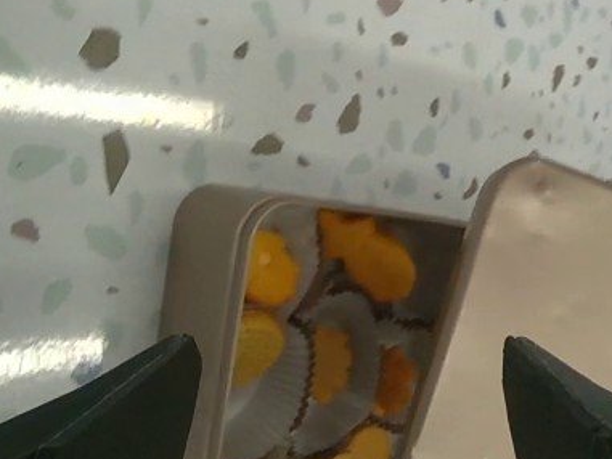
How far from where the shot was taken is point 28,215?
0.849ft

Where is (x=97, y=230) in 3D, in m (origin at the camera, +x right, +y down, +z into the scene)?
(-0.087, 0.000, 0.276)

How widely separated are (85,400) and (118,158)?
187mm

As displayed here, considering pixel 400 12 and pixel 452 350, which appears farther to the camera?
pixel 400 12

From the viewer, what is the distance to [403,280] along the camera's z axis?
12.88 inches

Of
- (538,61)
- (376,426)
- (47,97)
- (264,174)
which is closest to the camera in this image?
(47,97)

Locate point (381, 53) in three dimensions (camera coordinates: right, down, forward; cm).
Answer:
(4.4, -10.2, 36.5)

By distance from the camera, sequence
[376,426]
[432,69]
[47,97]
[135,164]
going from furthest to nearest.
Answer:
[432,69] → [376,426] → [135,164] → [47,97]

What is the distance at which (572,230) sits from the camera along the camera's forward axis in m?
0.241

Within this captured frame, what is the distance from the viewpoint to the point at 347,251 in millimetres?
333

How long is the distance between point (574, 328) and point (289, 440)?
15.9cm

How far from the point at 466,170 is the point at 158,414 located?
13.62 inches

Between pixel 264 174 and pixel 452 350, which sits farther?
pixel 264 174

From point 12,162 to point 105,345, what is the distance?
0.283 feet

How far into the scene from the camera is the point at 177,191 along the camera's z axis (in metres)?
0.297

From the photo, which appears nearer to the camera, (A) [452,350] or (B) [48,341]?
(A) [452,350]

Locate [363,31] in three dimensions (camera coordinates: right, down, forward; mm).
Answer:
(33, -112, 353)

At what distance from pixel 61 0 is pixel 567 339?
0.239 meters

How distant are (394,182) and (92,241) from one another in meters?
0.184

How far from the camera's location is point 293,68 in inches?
12.88

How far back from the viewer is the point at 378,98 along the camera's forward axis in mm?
367

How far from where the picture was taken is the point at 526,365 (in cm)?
12.0

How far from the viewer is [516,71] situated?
0.451m
